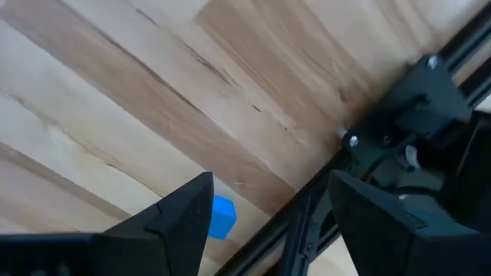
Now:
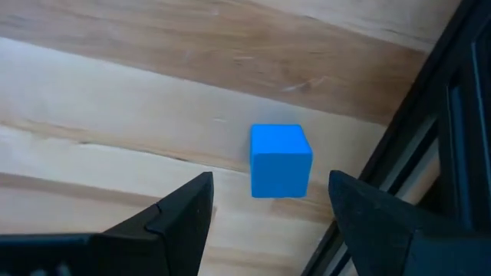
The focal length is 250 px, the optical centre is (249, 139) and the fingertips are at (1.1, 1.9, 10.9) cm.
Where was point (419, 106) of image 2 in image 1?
[286, 213]
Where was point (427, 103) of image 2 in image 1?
[290, 213]
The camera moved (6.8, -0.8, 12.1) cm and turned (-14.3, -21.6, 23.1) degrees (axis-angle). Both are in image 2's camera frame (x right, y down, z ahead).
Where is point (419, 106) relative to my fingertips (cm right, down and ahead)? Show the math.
In image 1: (286, 213)
Lens distortion: small, but the parallax is too slight for a reliable depth
Depth by eye ≈ 13.6 cm
Right of the camera = (x − centre x) × depth ÷ focal length = (419 − 249) × 13.6 ÷ 250 = 9.2 cm
Down from the camera = (y − centre y) × depth ÷ focal length = (106 − 139) × 13.6 ÷ 250 = -1.8 cm
Offset = (right, down, depth) − fingertips = (9.2, -1.8, 13.6) − (1.1, 1.9, 10.9) = (8.1, -3.7, 2.7) cm
Would closing now pinch that exact spot? no
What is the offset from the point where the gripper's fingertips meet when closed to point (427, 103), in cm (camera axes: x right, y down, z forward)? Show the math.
In image 1: (290, 213)
Lens distortion: small, but the parallax is too slight for a reliable depth
Depth by eye ≈ 13.2 cm
Right of the camera = (x − centre x) × depth ÷ focal length = (427 − 249) × 13.2 ÷ 250 = 9.4 cm
Down from the camera = (y − centre y) × depth ÷ focal length = (103 − 139) × 13.2 ÷ 250 = -1.9 cm
Offset = (right, down, depth) − fingertips = (9.4, -1.9, 13.2) − (1.1, 1.9, 10.9) = (8.3, -3.8, 2.3) cm
Would closing now pinch that exact spot? no
